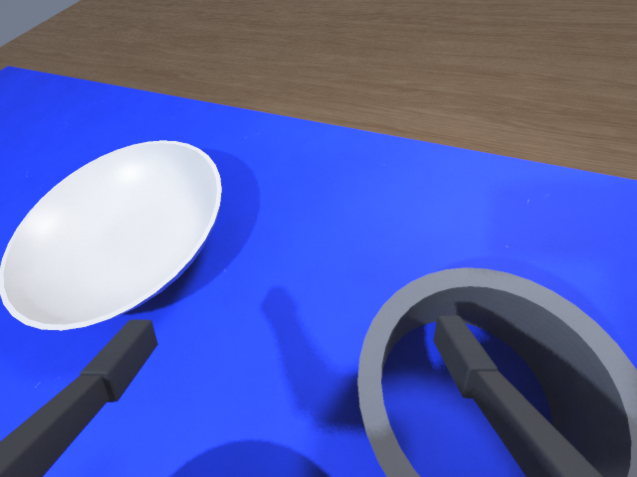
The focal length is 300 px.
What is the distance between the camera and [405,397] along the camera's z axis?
5.81 inches

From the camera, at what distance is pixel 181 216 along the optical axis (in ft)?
0.764

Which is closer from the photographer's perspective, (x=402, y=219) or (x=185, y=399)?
(x=185, y=399)

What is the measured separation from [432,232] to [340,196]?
0.070m

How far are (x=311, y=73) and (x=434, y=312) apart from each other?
2044 millimetres

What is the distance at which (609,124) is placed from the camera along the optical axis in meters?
1.275

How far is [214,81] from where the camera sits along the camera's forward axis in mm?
2016

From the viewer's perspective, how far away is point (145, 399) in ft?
0.547

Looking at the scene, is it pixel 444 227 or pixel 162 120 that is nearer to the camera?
pixel 444 227

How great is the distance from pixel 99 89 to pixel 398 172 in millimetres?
401

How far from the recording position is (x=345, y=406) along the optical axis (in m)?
0.149

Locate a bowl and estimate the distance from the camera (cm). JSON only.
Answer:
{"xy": [110, 236], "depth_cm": 23.4}

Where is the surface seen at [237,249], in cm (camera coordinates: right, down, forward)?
(-5.8, 0.8, 21.2)

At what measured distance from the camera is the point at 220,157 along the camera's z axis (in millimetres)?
270

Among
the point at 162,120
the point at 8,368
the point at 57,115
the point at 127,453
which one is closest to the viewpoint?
the point at 127,453

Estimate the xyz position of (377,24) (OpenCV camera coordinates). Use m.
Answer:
(0.413, -1.495, 2.080)

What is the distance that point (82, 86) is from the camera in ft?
1.294

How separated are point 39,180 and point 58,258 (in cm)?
13.9
